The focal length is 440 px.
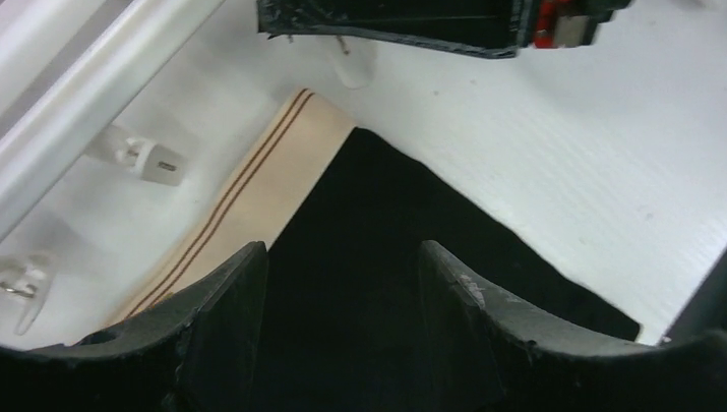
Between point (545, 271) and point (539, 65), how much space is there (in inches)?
4.23

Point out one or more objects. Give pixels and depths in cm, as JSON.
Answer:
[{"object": "tabletop", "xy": [572, 154], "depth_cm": 23.3}, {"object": "black underwear", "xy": [399, 220], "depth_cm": 21.8}]

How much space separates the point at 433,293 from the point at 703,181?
0.678 feet

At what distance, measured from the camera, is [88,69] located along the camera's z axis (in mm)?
122

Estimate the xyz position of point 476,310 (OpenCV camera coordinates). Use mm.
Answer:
(22, 20, 87)

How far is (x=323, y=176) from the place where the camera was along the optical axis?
215 mm

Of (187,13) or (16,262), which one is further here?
(16,262)

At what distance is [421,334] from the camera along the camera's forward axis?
213mm

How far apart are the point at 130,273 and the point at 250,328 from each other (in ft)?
0.379

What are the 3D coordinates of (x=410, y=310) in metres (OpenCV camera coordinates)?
(0.022, 0.050, 0.213)

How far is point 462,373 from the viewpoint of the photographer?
0.094 meters

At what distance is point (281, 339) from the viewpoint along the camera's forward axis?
0.674ft

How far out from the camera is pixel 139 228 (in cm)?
20.5

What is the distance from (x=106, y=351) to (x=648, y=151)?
0.263 m

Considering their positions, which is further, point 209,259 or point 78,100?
point 209,259

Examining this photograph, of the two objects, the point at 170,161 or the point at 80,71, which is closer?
the point at 80,71

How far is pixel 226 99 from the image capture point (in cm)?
21.3

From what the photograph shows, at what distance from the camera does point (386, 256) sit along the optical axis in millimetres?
215
